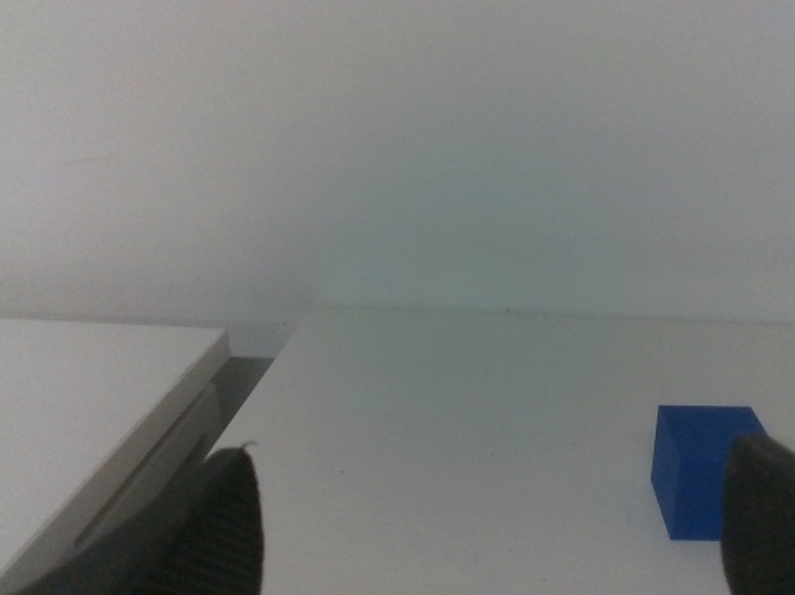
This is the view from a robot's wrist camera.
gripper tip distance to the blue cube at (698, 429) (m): 0.308
